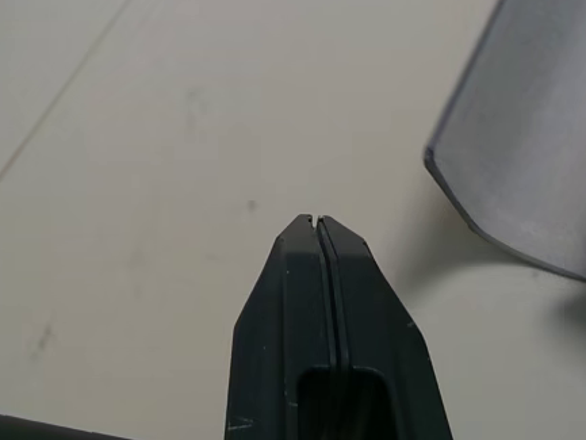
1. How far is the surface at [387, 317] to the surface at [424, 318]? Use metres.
0.053 metres
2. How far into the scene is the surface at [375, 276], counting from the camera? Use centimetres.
9.8 centimetres
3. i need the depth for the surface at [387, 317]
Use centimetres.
8.9 centimetres
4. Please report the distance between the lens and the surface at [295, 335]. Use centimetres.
8.3 centimetres
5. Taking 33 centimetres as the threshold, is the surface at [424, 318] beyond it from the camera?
no
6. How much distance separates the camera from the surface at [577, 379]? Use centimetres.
11.6 centimetres
